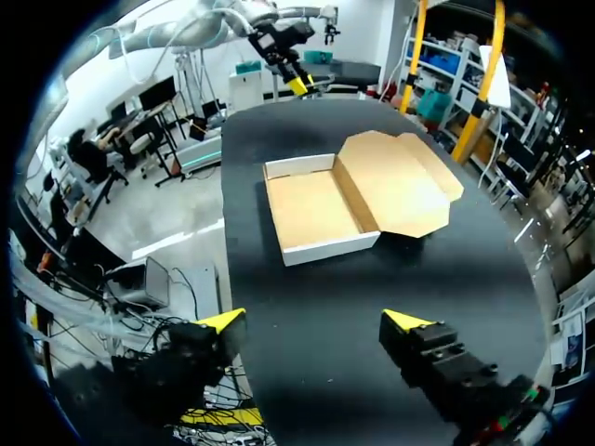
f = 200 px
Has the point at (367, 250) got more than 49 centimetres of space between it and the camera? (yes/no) no
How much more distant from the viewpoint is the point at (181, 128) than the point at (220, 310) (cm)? Around 77.7 centimetres, I think.
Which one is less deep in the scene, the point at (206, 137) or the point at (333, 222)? The point at (333, 222) is closer to the camera.
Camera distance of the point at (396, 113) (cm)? Maybe 64.7 centimetres.
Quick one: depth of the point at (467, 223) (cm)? I'd estimate 34.8 centimetres.
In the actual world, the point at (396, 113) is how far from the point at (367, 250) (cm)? 70.3 centimetres or so.
